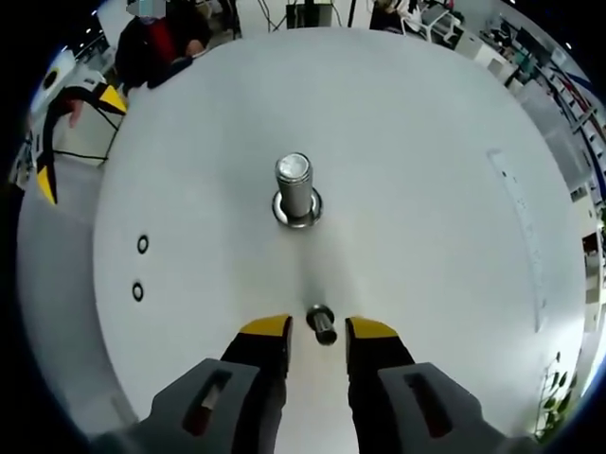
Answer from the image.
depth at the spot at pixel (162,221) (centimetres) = 15.5
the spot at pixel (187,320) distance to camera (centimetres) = 13.3
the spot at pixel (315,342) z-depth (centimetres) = 13.1
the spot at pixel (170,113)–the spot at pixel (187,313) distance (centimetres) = 26.3
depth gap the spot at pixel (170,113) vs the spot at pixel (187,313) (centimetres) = 6.5
